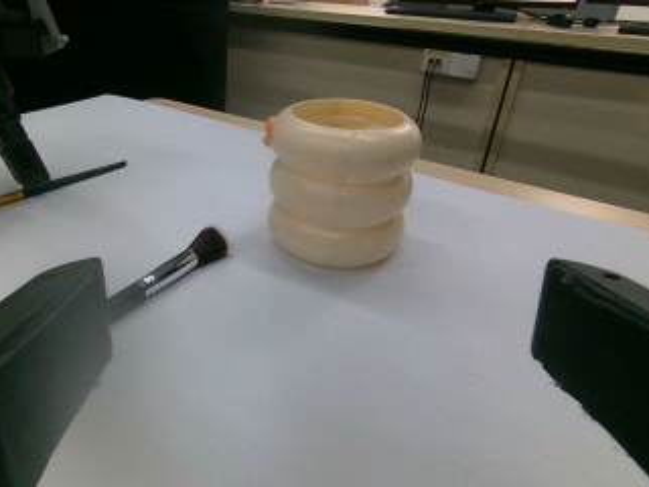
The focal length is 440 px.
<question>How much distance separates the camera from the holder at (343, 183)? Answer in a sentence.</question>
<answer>The distance from the camera to the holder at (343, 183) is 278 millimeters.</answer>
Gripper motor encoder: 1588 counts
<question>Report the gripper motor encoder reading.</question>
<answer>The gripper motor encoder reads 1588 counts.</answer>
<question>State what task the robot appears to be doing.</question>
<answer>The gripper seems to be set up to handle items on a table, possibly to put a brush into a holder.</answer>
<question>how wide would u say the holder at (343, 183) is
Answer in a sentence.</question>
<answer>A grasp on the holder at (343, 183) requires a jaw opening of about 97 millimeters.</answer>
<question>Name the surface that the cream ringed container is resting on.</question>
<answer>The cream ringed container is on a white tabletop.</answer>
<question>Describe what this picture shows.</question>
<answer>Two dark gripper fingers frame a white table holding a cream container made of stacked rings and a makeup brush with dark bristles, with another desk in the background.</answer>
